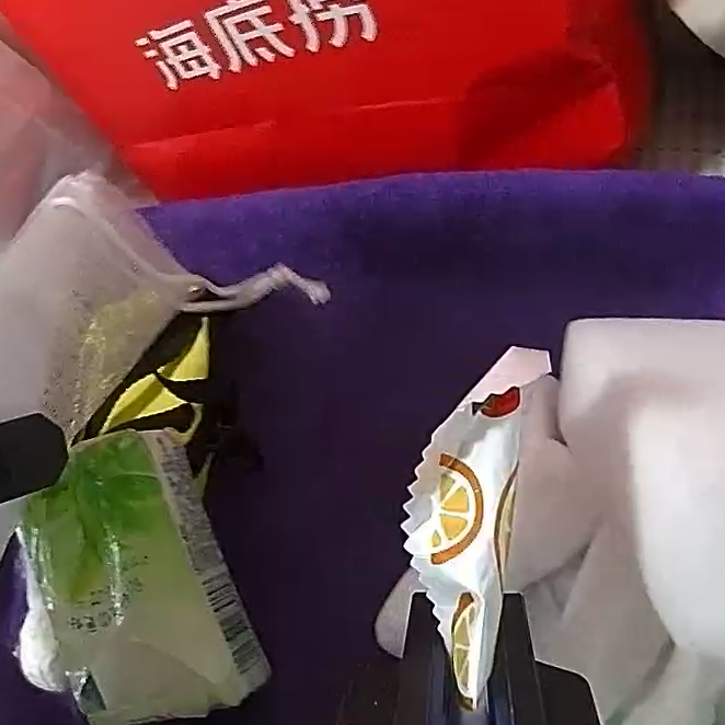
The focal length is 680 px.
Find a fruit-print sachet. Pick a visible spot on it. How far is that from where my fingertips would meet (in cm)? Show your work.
Where the fingertips would meet: at (467, 628), depth ~ 12.9 cm
Fruit-print sachet: at (464, 497), depth ~ 10.3 cm
Ahead = object depth - fingertip depth = 10.3 - 12.9 = -2.6 cm
Right of the fingertips ~ -0.1 cm
Down from the fingertips ~ -2.8 cm
Distance = sqrt(ahead**2 + right**2 + down**2) = sqrt((-2.6)**2 + (-0.1)**2 + (-2.8)**2) = 3.8 cm
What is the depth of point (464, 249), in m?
0.20
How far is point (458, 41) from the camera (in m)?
0.17
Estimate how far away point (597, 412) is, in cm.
12.8
